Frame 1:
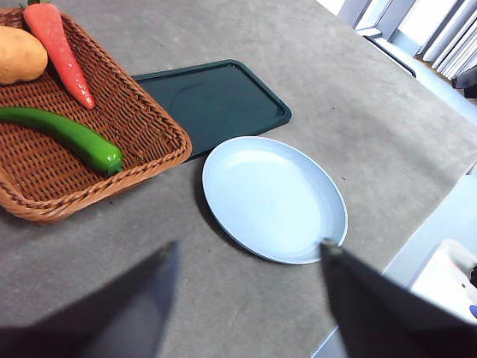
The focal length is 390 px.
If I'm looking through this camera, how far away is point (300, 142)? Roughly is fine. Around 62 cm.
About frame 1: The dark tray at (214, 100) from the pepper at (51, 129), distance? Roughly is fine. Around 26 cm.
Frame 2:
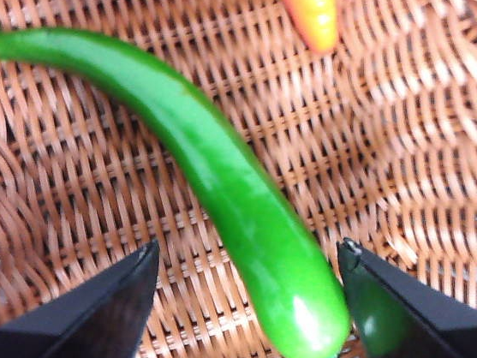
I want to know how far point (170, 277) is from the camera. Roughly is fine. Around 15 cm.
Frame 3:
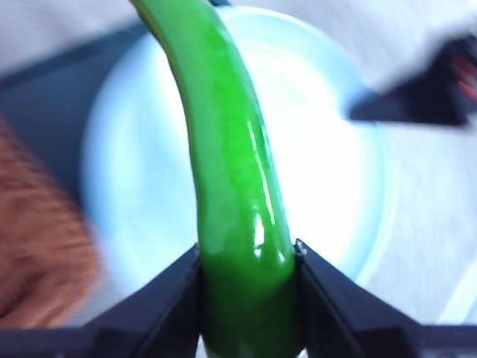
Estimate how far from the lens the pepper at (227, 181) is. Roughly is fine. Around 11 cm.
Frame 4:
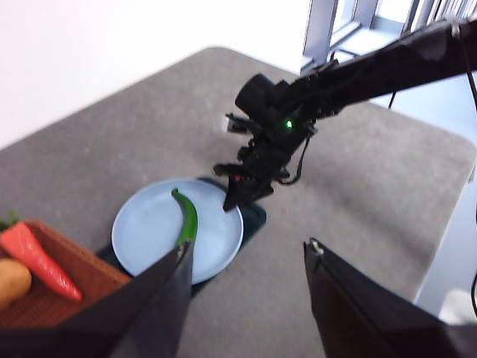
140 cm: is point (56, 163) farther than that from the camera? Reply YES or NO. NO.
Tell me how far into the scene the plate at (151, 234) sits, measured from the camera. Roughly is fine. Around 65 cm.
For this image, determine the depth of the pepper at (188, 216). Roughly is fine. Around 67 cm.
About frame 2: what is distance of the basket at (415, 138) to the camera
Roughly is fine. Around 14 cm.
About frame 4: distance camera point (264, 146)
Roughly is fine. Around 55 cm.
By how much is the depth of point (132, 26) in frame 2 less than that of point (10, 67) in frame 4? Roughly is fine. 57 cm.
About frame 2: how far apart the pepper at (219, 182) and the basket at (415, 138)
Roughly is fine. Around 8 cm.
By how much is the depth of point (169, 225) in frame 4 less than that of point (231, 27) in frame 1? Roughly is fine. 13 cm.
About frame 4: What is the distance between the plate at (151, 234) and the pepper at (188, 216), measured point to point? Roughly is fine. Around 7 cm.
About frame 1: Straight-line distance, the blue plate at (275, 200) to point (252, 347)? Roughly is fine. Around 19 cm.
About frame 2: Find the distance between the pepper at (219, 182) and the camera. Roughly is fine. Around 12 cm.
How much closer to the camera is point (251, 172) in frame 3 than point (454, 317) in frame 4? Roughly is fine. 45 cm.
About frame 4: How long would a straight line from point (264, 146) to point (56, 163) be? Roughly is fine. Around 45 cm.
